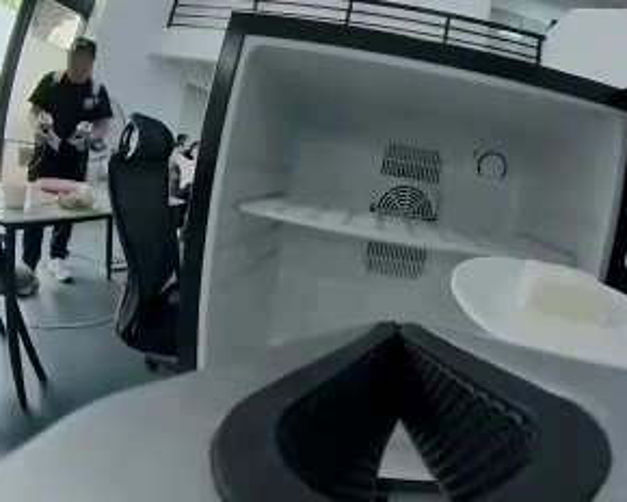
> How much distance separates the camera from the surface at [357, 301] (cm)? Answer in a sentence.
The camera is separated from the surface at [357, 301] by 51.2cm.
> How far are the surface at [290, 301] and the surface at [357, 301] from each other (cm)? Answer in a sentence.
The actual distance between the surface at [290, 301] and the surface at [357, 301] is close to 10.3cm.
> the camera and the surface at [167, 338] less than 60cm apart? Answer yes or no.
no
